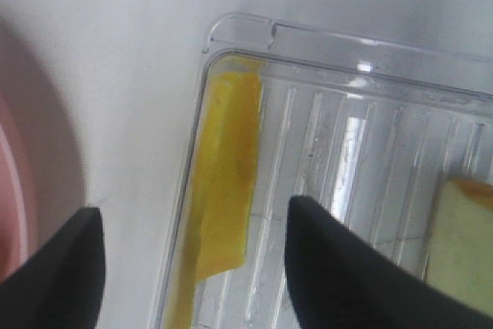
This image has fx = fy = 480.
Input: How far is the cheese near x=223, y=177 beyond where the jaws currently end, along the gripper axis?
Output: 5.3 cm
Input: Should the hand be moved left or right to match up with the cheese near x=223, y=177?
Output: right
